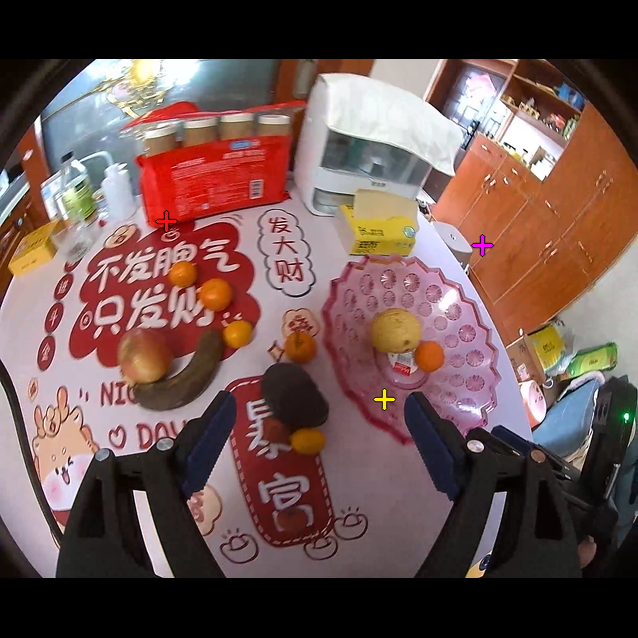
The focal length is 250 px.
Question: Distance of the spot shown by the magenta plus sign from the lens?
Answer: 59.5 inches

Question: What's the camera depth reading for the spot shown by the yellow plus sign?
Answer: 11.0 inches

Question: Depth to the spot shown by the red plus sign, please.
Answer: 14.1 inches

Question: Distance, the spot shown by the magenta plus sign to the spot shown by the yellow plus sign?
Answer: 73.9 inches

